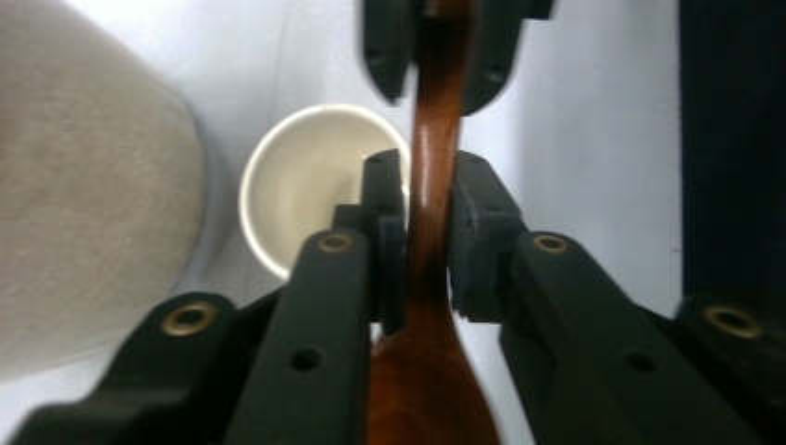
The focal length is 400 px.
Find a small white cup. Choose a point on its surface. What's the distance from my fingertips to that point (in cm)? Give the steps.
Where the fingertips would meet: at (410, 205), depth ≈ 10.8 cm
Small white cup: at (308, 180), depth ≈ 16.7 cm
Ahead = object depth - fingertip depth = 16.7 - 10.8 = 5.9 cm
Right of the fingertips ≈ -4.0 cm
Down from the fingertips ≈ -1.3 cm
Distance = sqrt(ahead^2 + right^2 + down^2) = sqrt(5.9^2 + (-4.0)^2 + (-1.3)^2) = 7.2 cm
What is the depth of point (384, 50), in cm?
8.4
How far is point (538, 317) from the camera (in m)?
0.064
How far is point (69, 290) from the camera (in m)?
0.143
